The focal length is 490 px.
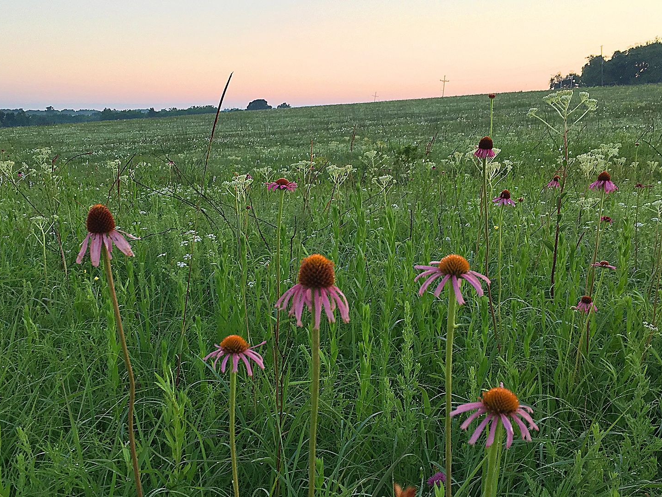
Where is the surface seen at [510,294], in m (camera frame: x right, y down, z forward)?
(1.06, 0.27, 2.98)

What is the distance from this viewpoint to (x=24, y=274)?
3104 mm

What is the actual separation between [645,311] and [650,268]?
0.95 meters

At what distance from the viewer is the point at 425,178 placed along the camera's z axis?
20.0ft

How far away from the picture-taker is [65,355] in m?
2.14

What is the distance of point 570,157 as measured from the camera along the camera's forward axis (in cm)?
970

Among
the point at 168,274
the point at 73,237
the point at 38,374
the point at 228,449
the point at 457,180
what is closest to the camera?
the point at 228,449

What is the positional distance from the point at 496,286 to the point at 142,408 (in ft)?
7.21

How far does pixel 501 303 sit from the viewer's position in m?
2.70

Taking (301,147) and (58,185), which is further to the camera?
(301,147)

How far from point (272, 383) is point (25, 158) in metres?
18.1

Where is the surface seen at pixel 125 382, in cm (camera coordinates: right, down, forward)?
(-90, 59, 208)

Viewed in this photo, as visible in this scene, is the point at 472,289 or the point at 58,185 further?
the point at 58,185

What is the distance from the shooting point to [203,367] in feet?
6.49

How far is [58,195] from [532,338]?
4.39m

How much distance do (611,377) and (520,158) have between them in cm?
910

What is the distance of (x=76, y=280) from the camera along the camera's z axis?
2733mm

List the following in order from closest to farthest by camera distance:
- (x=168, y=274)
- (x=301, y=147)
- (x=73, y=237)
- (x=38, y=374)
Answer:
1. (x=38, y=374)
2. (x=168, y=274)
3. (x=73, y=237)
4. (x=301, y=147)

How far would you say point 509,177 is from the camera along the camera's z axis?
6.47 meters

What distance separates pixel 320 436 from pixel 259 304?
77 cm

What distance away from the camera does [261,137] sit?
2288 centimetres

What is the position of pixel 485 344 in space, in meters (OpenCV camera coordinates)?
(0.64, 0.40, 2.08)

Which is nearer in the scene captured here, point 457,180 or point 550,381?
point 550,381
